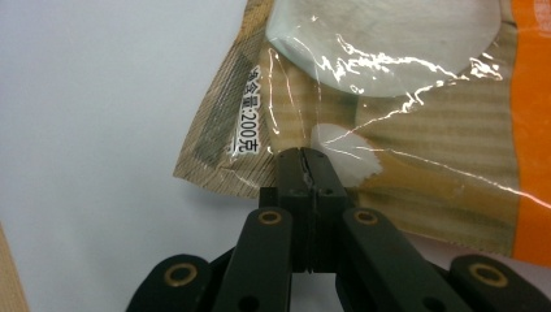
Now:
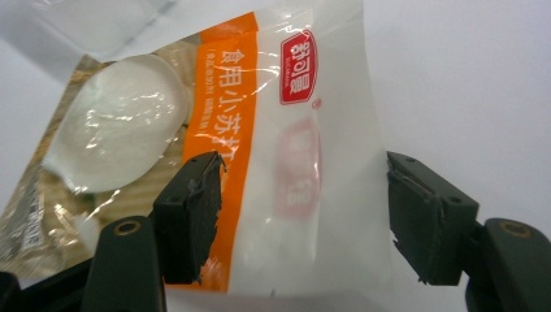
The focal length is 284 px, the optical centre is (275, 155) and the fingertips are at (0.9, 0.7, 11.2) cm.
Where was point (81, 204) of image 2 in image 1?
[335, 109]
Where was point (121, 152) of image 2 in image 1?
[407, 44]
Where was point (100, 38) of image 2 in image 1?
out of view
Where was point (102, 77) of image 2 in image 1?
out of view
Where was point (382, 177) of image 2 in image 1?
out of view
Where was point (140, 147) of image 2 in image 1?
[439, 41]
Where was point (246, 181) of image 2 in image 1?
out of view
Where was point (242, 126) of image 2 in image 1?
out of view
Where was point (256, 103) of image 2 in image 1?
out of view
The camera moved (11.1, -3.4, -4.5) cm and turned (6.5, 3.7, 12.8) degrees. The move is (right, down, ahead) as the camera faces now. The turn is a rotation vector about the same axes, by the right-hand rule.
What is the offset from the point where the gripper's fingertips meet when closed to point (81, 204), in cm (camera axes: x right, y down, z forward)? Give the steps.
Match in image 1: (335, 109)
Lens distortion: small
With the camera's turn undone = (335, 109) rotated by (-6.5, -3.7, -12.8) degrees = (308, 132)
Disparity in x = 308 - 81 = 227 px
Pixels from centre = 308 - 275 = 33 px
Depth = (focal length * move right - pixels from centre * move ahead) / disparity = (284 * 11.1 - 33 * (-4.5)) / 227 = (3152.4 - (-148.5)) / 227 = 3300.9 / 227 = 14.5 cm
Right of the camera = (x - centre x) * depth / focal length = (81 - 275) * 14.5 / 284 = -9.9 cm
Down from the camera = (y - centre y) * depth / focal length = (204 - 155) * 14.5 / 284 = 2.5 cm
From the fingertips = (right, down, depth) - fingertips = (-9.9, 2.5, 14.5) - (0.9, 0.7, 11.2) = (-10.8, 1.8, 3.3) cm
If I closed now, would that point be between the fingertips? no
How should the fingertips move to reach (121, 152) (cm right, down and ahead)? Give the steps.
Match in image 1: (407, 44)
Lens distortion: small
With the camera's turn undone = (407, 44) rotated by (-6.5, -3.7, -12.8) degrees = (358, 59)
Disparity in x = 358 - 121 = 237 px
Pixels from centre = 358 - 275 = 83 px
Depth = (focal length * move right - pixels from centre * move ahead) / disparity = (284 * 11.1 - 83 * (-4.5)) / 237 = (3152.4 - (-373.5)) / 237 = 3525.9 / 237 = 14.9 cm
Right of the camera = (x - centre x) * depth / focal length = (121 - 275) * 14.9 / 284 = -8.1 cm
Down from the camera = (y - centre y) * depth / focal length = (152 - 155) * 14.9 / 284 = -0.2 cm
From the fingertips = (right, down, depth) - fingertips = (-8.1, -0.2, 14.9) - (0.9, 0.7, 11.2) = (-9.0, -0.9, 3.7) cm
If I closed now, would that point be between the fingertips? no
